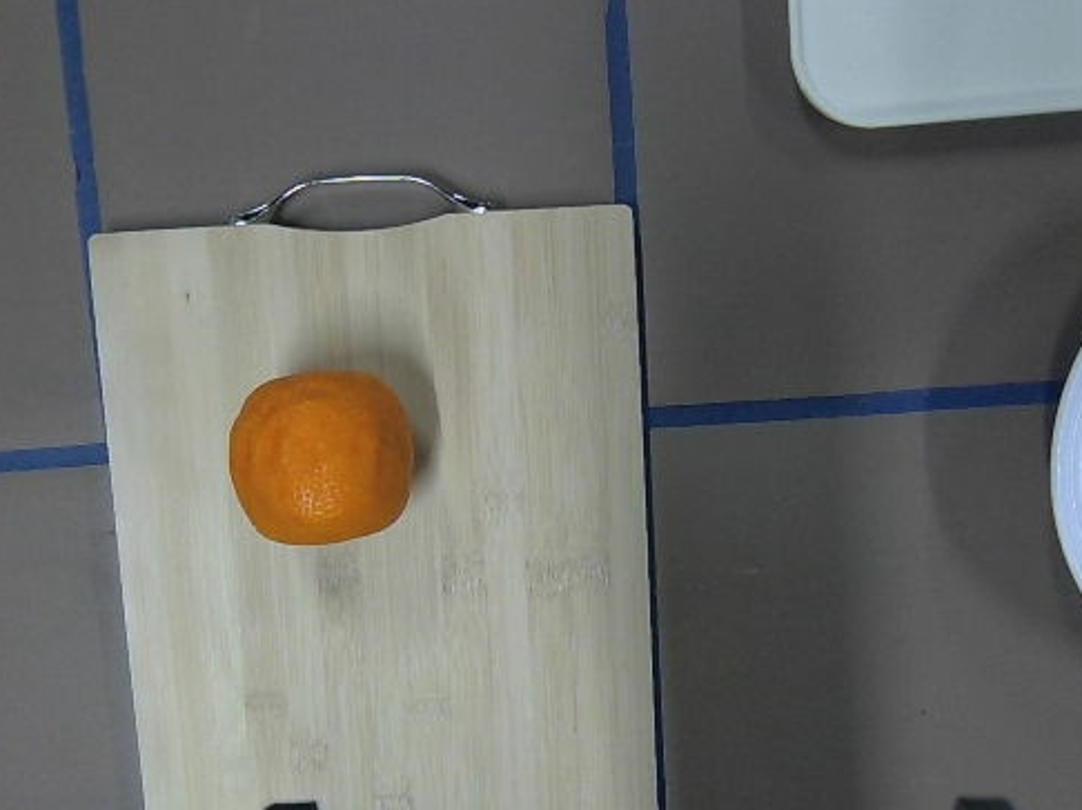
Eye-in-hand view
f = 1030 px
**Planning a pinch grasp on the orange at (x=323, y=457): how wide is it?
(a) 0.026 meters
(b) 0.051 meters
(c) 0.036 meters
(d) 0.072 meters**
(d)

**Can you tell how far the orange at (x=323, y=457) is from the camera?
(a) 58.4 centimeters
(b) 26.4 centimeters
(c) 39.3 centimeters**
(c)

